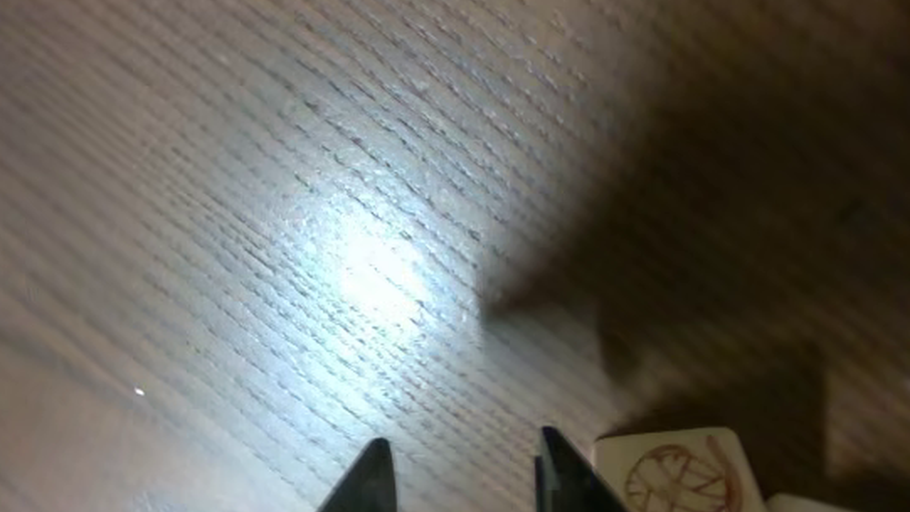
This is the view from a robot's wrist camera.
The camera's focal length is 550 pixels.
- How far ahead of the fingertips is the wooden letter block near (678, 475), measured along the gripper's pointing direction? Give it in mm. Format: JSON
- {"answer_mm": 8}
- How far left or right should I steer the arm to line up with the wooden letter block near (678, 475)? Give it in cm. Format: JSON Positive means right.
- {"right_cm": 4.4}
